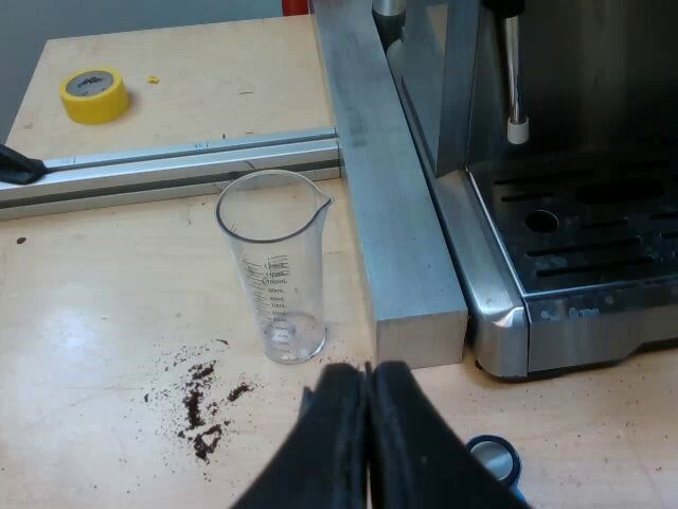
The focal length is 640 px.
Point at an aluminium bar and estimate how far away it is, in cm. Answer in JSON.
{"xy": [387, 202], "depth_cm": 40.8}
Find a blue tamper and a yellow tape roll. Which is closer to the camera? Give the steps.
Blue tamper: at (496, 461), depth ≈ 32.3 cm
Yellow tape roll: at (95, 93), depth ≈ 55.5 cm
Depths: 32.3 < 55.5
Closer to the camera: blue tamper
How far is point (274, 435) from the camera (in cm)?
35.8
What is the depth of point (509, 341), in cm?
34.4
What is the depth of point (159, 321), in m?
0.416
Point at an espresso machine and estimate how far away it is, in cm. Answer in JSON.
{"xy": [572, 211], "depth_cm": 38.6}
